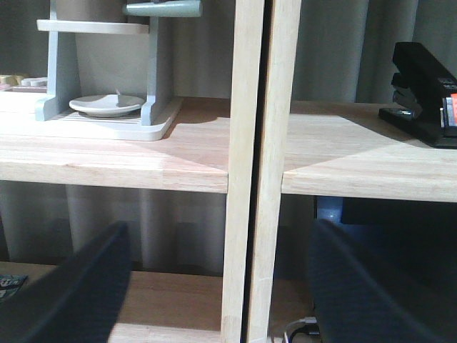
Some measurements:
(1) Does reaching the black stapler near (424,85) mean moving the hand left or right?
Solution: Right.
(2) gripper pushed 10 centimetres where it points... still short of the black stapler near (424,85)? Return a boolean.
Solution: True
